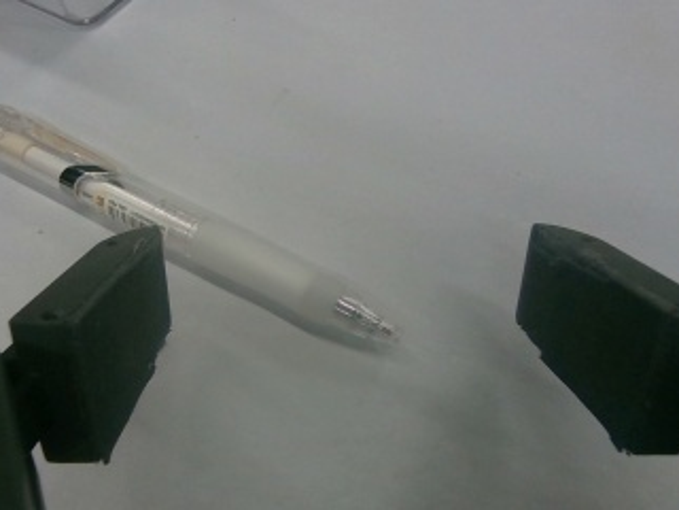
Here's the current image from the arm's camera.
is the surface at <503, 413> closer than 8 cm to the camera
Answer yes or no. no
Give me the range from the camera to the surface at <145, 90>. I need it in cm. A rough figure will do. 15
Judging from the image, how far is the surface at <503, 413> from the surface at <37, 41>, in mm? 189
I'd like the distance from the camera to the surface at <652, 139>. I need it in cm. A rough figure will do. 15
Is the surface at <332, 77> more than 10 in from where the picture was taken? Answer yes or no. no
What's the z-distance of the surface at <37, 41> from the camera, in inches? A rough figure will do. 6
